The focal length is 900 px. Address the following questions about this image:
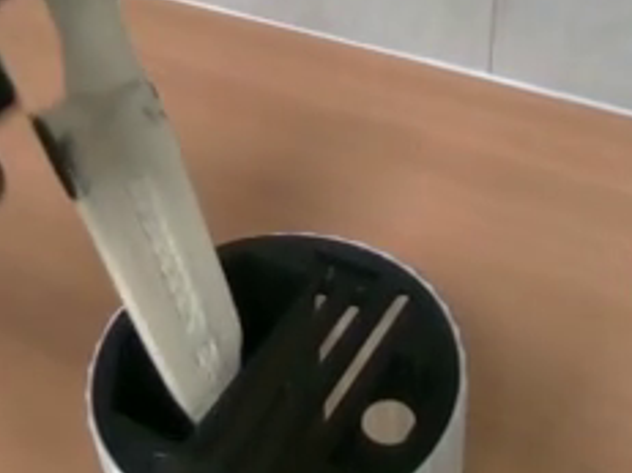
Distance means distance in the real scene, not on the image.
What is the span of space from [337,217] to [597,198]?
19.4 centimetres

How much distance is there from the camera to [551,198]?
0.692m

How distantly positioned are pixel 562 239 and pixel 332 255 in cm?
32.8

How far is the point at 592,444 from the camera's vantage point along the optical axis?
0.531 meters

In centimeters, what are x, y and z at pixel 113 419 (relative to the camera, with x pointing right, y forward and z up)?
(-7.7, 32.9, -7.0)

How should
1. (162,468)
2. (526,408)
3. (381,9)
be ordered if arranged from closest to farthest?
(162,468)
(526,408)
(381,9)

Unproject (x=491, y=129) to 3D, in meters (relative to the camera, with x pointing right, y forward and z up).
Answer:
(0.144, 0.764, 0.088)

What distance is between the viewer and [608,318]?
59.9 centimetres

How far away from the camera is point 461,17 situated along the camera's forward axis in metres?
0.782

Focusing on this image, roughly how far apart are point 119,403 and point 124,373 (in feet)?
0.049

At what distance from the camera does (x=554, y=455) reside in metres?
0.528

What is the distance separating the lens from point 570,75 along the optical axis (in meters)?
0.762

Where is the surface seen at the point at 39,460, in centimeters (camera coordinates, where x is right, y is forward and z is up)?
(-17.5, 54.4, -14.2)

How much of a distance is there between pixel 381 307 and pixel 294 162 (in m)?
0.405

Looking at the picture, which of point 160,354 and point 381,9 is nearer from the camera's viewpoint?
point 160,354

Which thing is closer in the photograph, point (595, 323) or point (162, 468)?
point (162, 468)

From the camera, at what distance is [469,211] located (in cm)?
69.1

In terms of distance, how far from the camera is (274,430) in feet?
1.064

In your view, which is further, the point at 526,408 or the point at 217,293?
the point at 526,408

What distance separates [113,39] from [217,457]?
0.488ft

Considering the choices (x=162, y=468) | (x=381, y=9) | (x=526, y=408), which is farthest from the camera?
(x=381, y=9)

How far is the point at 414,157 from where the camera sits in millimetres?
745

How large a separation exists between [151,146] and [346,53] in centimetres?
59.2
